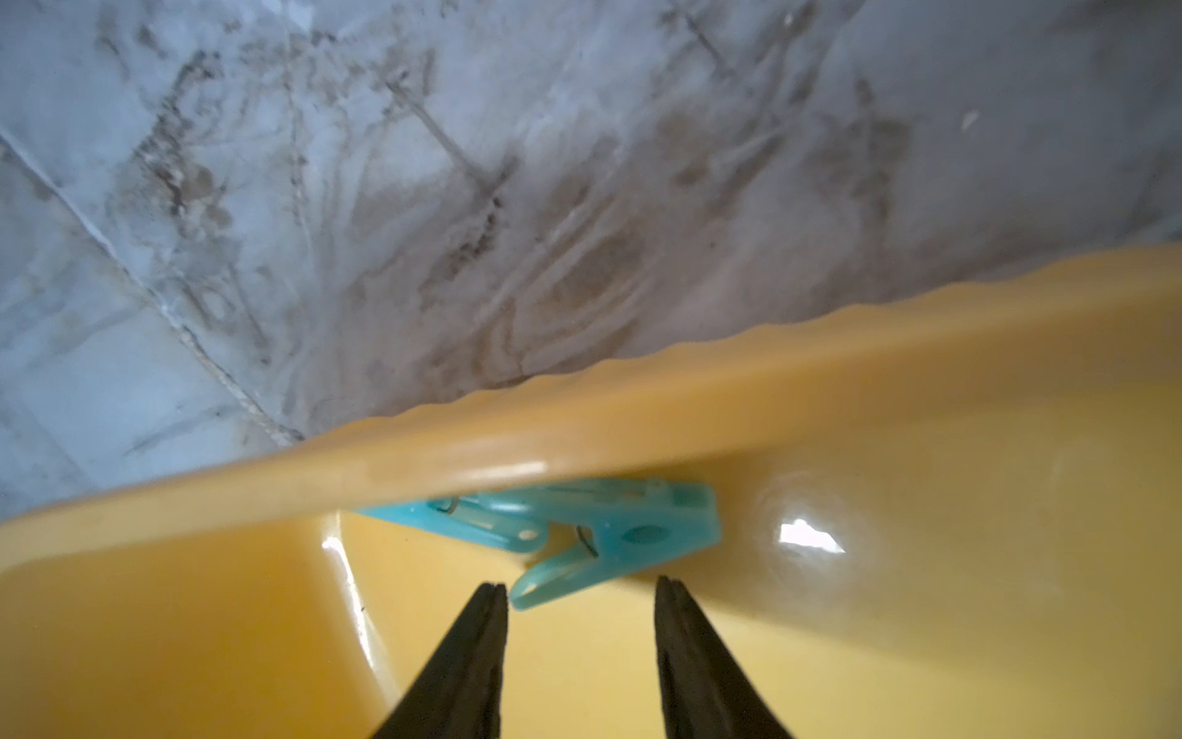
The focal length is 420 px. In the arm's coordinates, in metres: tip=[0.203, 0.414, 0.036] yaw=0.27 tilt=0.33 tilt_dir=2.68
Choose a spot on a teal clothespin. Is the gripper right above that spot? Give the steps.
Teal clothespin: pixel (642, 521)
Going straight down, the gripper lands at: (589, 591)
Gap right in the picture ≈ 0.011 m
Gap up in the picture ≈ 0.019 m
Picture right, in the arm's axes = (cos(yaw), sin(yaw)) = (cos(0.27), sin(0.27)) = (0.964, 0.267)
Picture up, in the arm's axes = (-sin(yaw), cos(yaw)) = (-0.267, 0.964)
Move = gap right × picture right + gap up × picture up = 0.011 × (0.964, 0.267) + 0.019 × (-0.267, 0.964) = (0.006, 0.021) m
New position = tip + move = (0.203, 0.414) + (0.006, 0.021) = (0.209, 0.435) m
Distance to move = √(0.006² + 0.021²) = 0.022 m
Lined up (within 0.02 m)? 0.022 ≥ 0.02, so no
